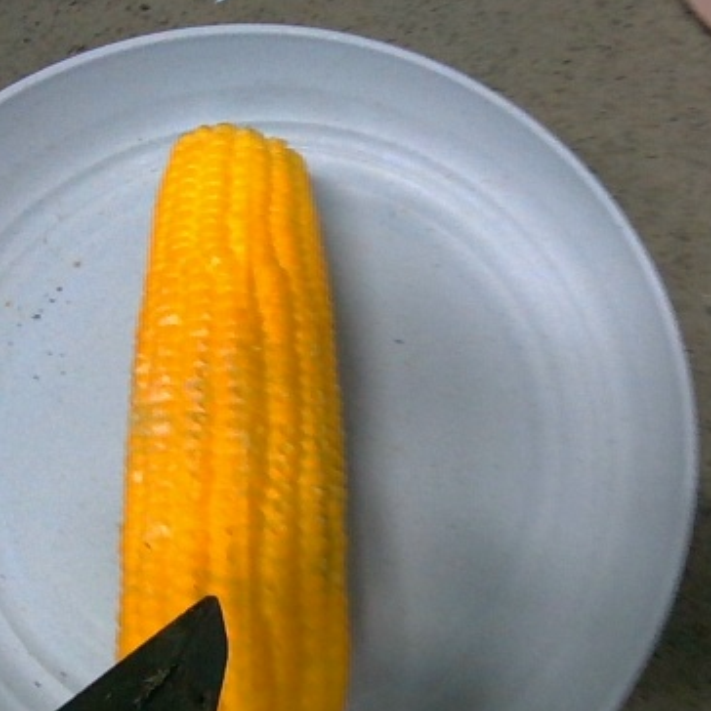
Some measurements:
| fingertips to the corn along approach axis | 5.9 cm |
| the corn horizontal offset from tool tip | 5.6 cm left |
